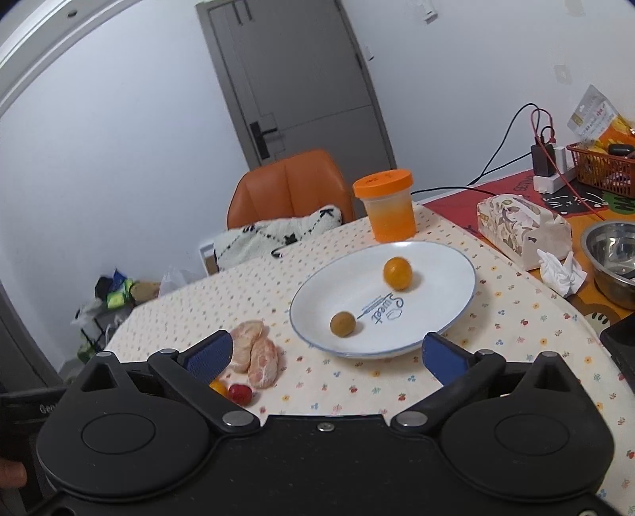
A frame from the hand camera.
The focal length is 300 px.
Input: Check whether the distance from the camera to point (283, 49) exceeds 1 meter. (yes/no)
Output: yes
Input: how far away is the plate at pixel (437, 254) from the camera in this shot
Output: 0.35 meters
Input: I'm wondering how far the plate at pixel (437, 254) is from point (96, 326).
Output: 2.40 meters
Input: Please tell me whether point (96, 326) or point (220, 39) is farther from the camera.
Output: point (96, 326)
